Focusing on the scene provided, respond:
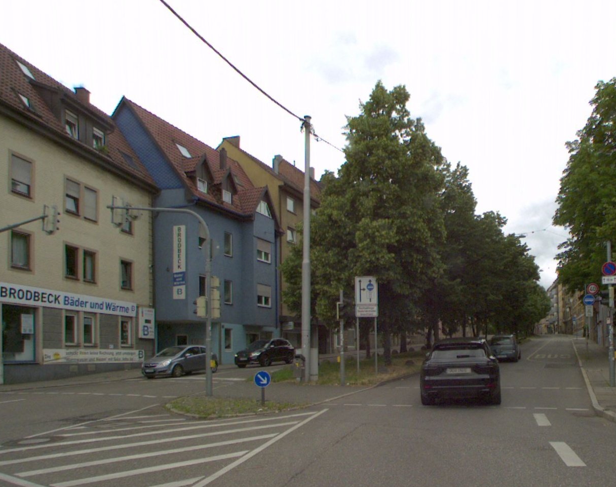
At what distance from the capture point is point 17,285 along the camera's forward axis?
78.4ft

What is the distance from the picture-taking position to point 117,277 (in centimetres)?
2997

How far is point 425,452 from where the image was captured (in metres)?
6.38

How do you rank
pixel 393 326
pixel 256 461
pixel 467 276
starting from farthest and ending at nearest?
pixel 467 276 → pixel 393 326 → pixel 256 461

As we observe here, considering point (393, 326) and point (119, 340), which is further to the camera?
point (119, 340)

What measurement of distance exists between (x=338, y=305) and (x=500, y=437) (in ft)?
34.1

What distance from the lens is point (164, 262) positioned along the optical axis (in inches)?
1272

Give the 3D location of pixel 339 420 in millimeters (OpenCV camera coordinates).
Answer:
(652, 3524, 9622)

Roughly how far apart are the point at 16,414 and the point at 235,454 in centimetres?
836

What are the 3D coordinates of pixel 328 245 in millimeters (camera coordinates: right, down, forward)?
(1027, 101, 21932)

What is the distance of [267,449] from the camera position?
23.6 ft

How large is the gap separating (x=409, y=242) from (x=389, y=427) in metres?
12.6

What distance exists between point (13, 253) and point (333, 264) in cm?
1419

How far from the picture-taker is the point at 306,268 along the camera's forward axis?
62.9 ft

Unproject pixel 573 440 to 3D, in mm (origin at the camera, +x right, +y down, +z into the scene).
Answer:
(4088, 2928, 6612)

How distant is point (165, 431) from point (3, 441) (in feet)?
8.07

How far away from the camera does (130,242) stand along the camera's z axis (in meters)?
31.4

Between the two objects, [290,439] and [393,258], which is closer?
[290,439]

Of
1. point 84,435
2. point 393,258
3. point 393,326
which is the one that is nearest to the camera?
point 84,435

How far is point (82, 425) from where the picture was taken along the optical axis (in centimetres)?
1057

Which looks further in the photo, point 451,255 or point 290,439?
point 451,255

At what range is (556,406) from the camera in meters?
9.97

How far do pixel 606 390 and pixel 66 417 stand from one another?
13490 mm
